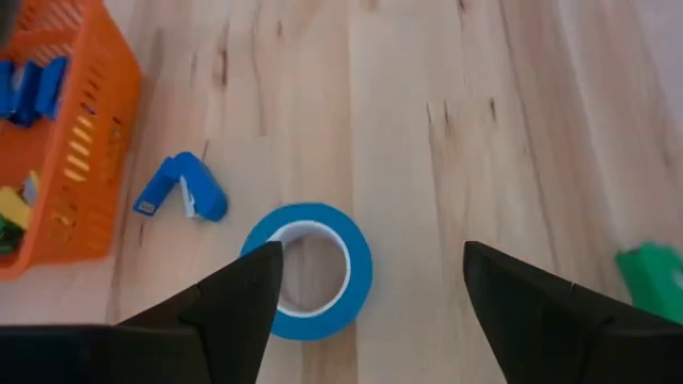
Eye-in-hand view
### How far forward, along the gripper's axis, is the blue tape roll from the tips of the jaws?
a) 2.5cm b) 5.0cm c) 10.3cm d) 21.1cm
b

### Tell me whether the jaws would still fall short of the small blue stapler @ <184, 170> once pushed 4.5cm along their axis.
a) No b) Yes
b

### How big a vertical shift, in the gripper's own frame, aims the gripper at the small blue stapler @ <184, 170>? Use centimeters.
0.6cm up

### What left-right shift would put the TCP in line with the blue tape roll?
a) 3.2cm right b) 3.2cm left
b

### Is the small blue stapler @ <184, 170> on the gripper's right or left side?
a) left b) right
a

